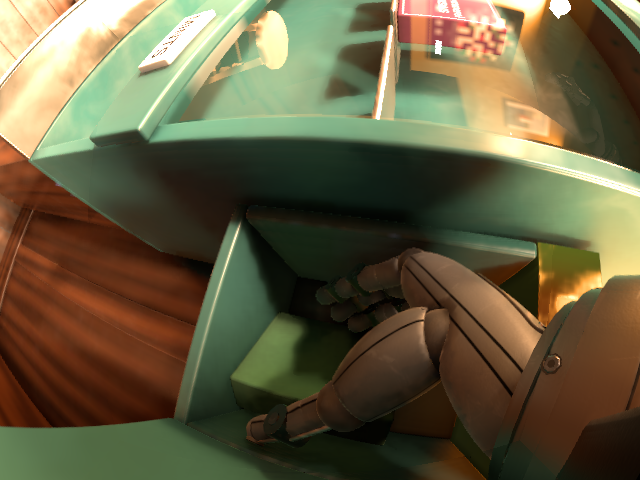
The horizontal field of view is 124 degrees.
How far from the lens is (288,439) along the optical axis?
0.092m

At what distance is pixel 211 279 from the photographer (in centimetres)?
13.4

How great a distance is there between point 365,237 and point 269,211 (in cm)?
4.8

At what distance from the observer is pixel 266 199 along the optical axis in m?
0.150

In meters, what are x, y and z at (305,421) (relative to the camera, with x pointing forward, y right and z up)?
(0.089, -0.005, -0.063)

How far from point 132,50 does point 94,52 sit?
5.5 cm

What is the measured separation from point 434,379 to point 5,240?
43.35 inches

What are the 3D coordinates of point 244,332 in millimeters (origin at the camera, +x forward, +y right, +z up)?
(160, -43, -53)

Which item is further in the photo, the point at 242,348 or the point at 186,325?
the point at 186,325

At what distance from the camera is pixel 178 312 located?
0.353m

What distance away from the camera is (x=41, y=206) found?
17.85 inches

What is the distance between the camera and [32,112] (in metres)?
0.157

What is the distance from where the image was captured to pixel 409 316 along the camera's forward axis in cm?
7.8

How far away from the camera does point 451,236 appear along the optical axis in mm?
120

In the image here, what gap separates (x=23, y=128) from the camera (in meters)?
0.153

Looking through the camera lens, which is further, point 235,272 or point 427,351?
point 235,272

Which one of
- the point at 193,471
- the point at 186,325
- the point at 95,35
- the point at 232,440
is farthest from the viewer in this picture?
the point at 186,325

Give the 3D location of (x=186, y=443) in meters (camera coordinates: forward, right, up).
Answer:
(0.086, -0.051, -0.078)

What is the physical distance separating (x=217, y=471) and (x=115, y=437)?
3.6 cm

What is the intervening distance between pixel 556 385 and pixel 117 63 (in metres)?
0.396

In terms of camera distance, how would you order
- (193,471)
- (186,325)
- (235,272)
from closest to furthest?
(193,471) → (235,272) → (186,325)

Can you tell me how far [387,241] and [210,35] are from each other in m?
0.154

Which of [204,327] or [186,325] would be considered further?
[186,325]
